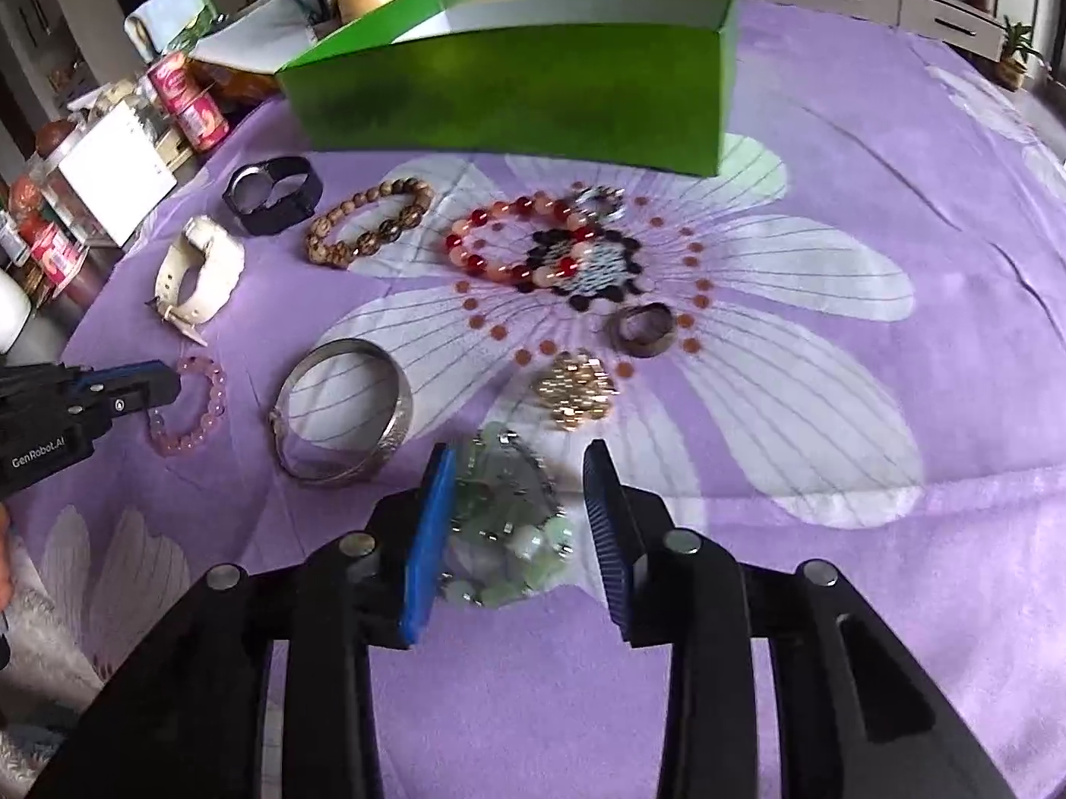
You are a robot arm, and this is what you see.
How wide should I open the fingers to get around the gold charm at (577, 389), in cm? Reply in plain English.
The gold charm at (577, 389) measures 2.0 centimetres across.
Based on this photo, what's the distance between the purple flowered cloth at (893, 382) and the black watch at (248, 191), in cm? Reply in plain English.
A string stretched from the purple flowered cloth at (893, 382) to the black watch at (248, 191) would measure 35.7 centimetres.
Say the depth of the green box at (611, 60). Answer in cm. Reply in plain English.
The estimated depth of the green box at (611, 60) from the camera is 17.0 centimetres.
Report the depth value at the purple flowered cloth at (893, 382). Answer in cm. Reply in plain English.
The image puts the purple flowered cloth at (893, 382) at a depth of 12.1 centimetres.
